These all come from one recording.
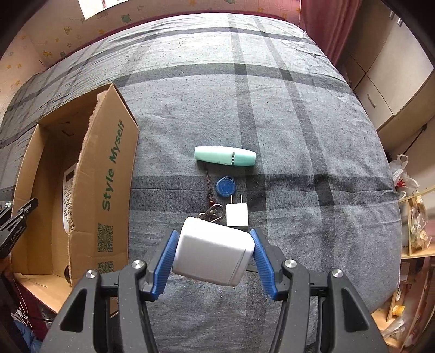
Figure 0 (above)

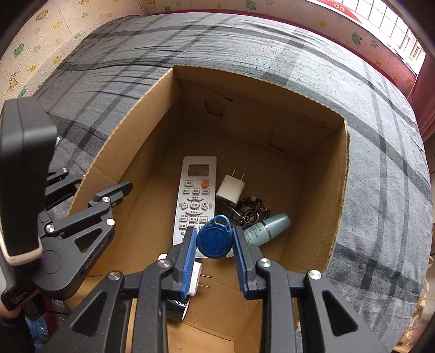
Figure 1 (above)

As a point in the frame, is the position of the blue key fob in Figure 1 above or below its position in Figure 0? Below.
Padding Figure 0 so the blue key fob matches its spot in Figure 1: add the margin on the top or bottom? Top.
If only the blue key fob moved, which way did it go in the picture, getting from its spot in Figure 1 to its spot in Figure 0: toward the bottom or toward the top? Toward the top.
